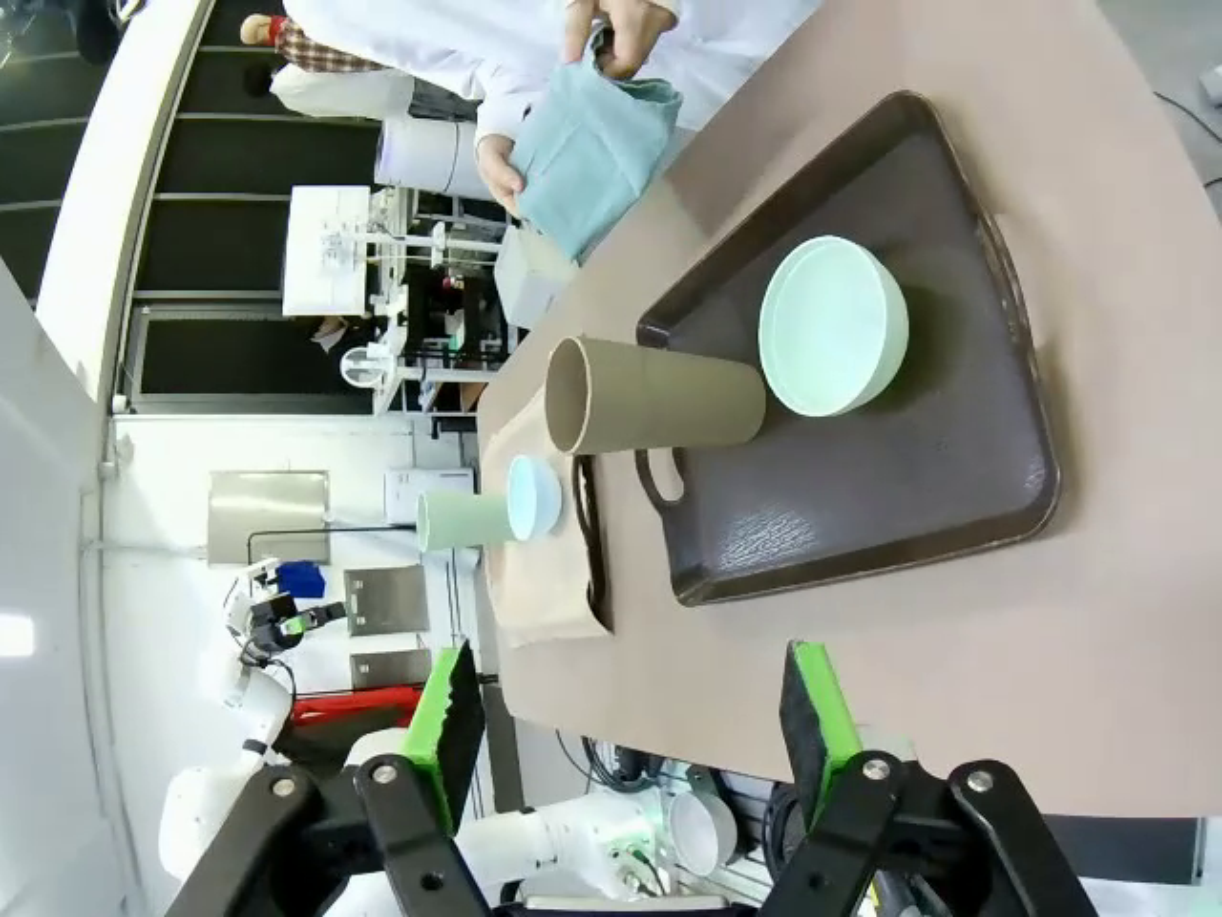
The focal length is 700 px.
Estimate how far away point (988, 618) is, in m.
0.385
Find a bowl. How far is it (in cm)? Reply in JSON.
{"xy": [833, 316], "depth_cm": 44.5}
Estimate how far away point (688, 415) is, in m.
0.519
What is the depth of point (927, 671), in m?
0.436
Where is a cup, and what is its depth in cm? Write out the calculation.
Pixel: (613, 396)
Edge pixels: (654, 350), (654, 447)
Span in the image = 447 - 350 = 97 px
Real span ≈ 7.3 cm
Depth = focal length · real span / span in the image = 700 · 7.3 / 97 = 52.7 cm
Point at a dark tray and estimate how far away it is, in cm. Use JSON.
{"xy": [936, 472], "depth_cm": 42.1}
